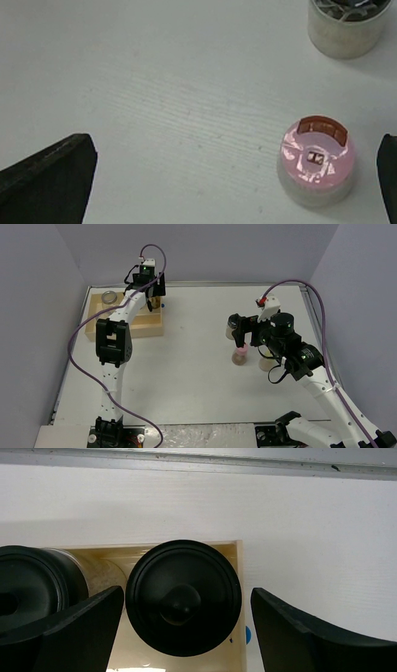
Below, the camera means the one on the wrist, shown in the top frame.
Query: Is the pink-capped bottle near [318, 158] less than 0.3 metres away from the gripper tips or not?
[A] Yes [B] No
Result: [A] Yes
